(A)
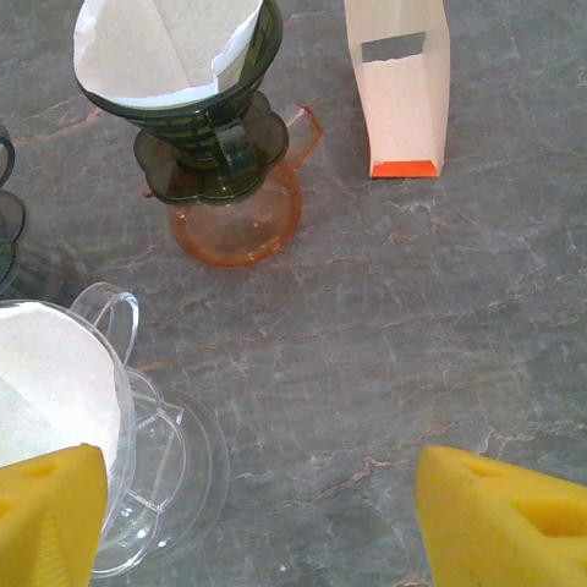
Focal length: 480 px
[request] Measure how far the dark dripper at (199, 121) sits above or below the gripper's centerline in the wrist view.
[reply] 4.5 centimeters up
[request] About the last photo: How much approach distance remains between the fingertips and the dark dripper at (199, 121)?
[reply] ~16.8 centimeters
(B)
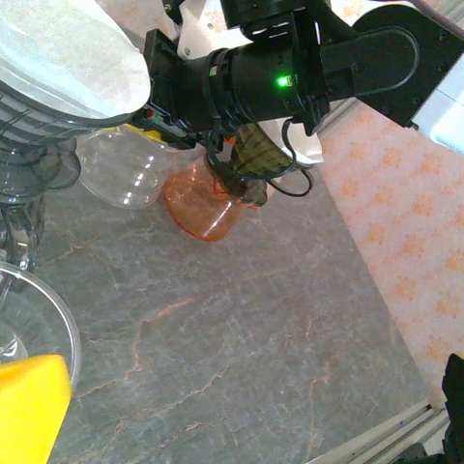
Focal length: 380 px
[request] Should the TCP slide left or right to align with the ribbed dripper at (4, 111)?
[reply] left
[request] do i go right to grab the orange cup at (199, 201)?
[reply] no
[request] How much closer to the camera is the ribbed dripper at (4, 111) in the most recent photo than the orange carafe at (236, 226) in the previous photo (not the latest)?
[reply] 17.9 centimeters
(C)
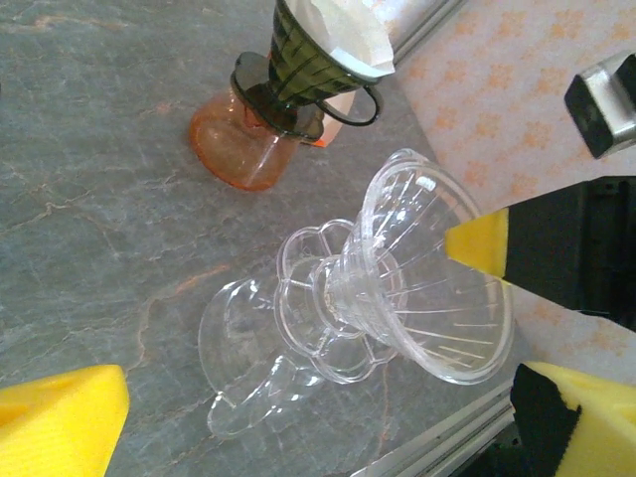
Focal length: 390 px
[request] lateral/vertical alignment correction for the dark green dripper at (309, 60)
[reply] 0.7 centimeters left, 6.6 centimeters up
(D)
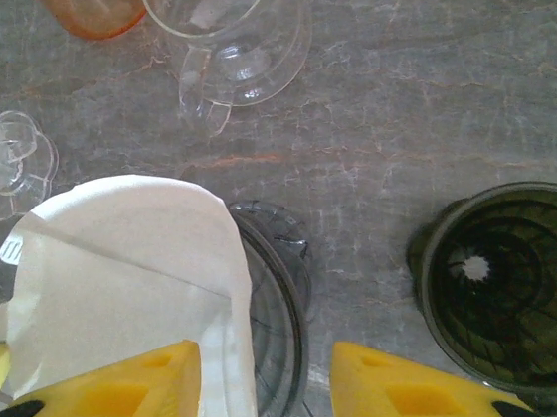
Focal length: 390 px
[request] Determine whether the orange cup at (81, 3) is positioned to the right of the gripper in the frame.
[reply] no
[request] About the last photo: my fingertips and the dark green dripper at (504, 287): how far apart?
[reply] ~22.9 centimeters
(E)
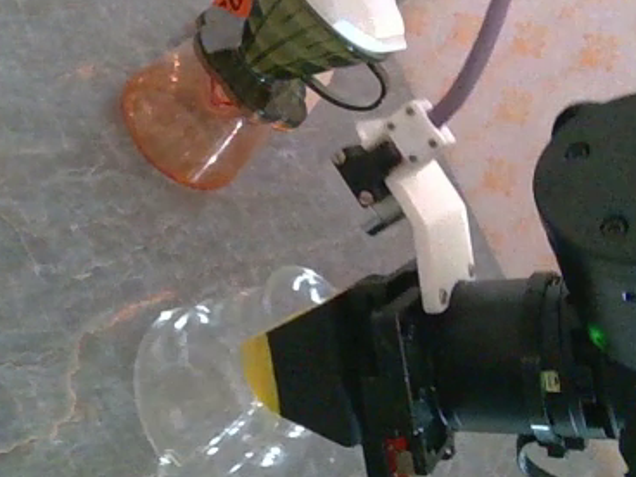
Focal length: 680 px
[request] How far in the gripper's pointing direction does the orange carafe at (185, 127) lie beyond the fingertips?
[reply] ~34.0 centimeters
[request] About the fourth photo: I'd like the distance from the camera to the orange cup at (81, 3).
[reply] ~33.4 centimeters
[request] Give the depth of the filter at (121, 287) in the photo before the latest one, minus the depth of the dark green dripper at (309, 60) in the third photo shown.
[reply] -11.9 centimeters
